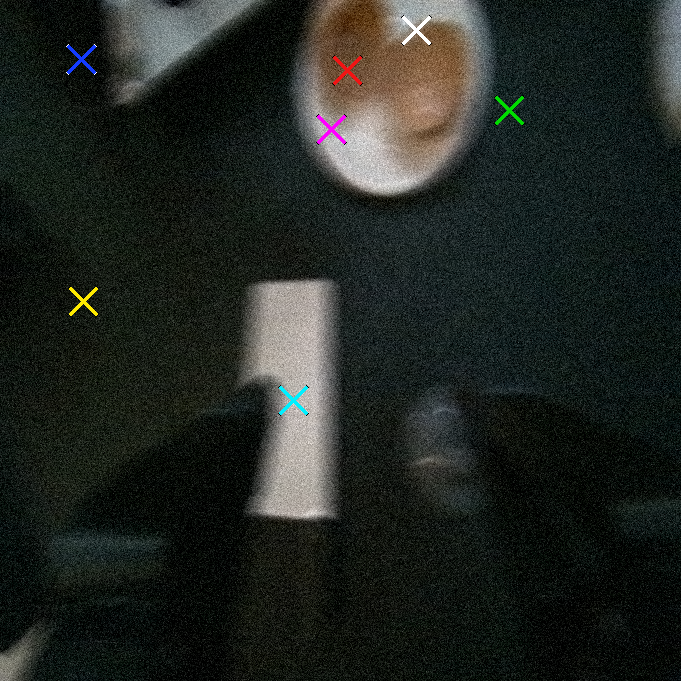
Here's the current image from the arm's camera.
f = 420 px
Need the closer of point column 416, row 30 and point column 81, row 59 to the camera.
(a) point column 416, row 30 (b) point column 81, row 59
b

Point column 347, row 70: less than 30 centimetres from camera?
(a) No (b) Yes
b

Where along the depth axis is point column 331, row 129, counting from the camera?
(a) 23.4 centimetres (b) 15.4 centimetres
a

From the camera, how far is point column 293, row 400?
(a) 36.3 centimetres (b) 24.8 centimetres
b

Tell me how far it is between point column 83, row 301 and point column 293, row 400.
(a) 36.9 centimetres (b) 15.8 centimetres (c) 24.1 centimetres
b

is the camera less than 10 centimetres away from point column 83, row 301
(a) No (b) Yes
a

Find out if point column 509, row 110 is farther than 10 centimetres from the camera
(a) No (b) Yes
b

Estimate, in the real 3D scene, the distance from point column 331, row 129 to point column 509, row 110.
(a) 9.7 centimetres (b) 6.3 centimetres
a

